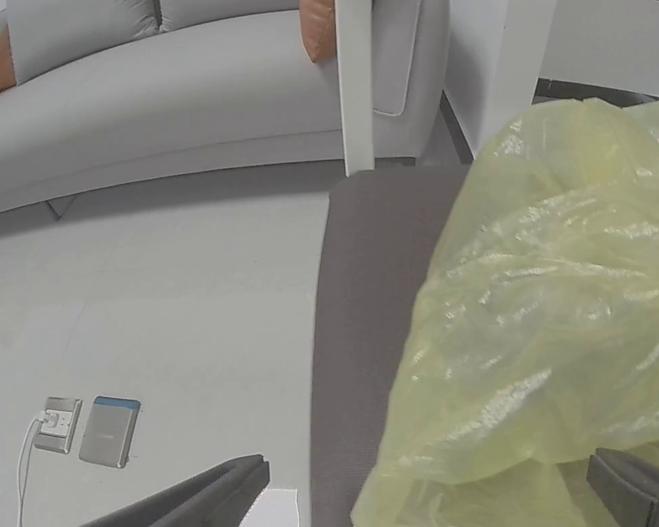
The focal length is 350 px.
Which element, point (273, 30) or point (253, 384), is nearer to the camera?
point (253, 384)

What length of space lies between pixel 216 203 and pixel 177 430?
2.145ft

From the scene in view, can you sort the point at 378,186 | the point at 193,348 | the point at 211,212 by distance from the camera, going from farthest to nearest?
1. the point at 211,212
2. the point at 193,348
3. the point at 378,186

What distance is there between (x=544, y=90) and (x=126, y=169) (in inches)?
63.92

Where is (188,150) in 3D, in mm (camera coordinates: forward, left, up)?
(890, 369, 287)

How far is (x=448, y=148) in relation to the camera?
1.081 meters

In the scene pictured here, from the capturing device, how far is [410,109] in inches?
28.95

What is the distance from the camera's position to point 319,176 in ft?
3.539

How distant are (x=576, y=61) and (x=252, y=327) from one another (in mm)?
1648

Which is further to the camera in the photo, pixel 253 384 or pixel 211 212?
pixel 211 212

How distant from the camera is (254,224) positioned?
38.02 inches

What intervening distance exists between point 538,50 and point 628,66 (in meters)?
1.072

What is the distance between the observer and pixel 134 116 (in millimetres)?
792

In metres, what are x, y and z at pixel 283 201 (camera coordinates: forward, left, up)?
(1.017, 0.133, 0.175)

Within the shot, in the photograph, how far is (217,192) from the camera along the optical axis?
3.606 feet

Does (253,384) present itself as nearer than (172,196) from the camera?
Yes

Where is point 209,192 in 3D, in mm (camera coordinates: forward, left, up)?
(1108, 380, 222)

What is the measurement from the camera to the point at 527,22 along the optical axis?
0.612 meters

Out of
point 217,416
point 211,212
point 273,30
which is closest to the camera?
point 217,416

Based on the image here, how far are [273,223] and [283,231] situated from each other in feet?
0.154

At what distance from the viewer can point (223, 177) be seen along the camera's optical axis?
1.151m

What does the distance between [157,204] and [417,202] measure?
3.466 ft

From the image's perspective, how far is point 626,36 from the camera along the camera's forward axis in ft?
3.369
